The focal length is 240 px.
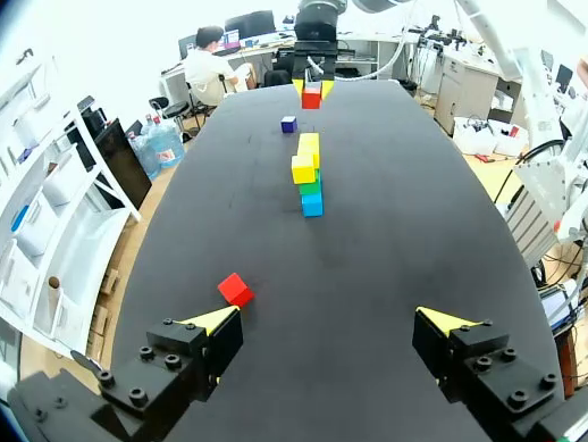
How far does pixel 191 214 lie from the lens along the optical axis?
0.427 m

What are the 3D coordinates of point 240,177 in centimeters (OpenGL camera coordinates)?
(-11.1, 8.7, -47.3)

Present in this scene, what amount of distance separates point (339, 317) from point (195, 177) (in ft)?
1.375

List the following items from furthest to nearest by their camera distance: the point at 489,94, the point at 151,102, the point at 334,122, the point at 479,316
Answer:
the point at 151,102 → the point at 489,94 → the point at 334,122 → the point at 479,316

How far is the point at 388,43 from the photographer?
2164mm

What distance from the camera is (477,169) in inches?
59.03

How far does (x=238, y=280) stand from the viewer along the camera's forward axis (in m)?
0.296

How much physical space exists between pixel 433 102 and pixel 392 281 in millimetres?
2718

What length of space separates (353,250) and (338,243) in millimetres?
24

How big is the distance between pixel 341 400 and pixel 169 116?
99.73 inches

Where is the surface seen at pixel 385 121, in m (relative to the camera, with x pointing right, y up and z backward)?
(0.235, 0.268, -0.562)

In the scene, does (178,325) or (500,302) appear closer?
(178,325)

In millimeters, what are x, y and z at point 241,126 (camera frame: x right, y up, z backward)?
(-155, 265, -633)

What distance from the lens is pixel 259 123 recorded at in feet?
2.063

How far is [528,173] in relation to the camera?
41.3 cm

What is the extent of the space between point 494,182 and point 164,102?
3.008 meters

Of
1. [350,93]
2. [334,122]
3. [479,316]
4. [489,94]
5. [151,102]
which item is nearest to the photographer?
[479,316]

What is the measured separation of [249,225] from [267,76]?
233.0 cm

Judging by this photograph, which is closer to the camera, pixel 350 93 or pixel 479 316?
pixel 479 316

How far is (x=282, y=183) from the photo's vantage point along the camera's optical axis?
1.455ft

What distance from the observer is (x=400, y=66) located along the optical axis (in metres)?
2.366

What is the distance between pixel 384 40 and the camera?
76.53 inches

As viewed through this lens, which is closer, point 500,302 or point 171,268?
point 500,302
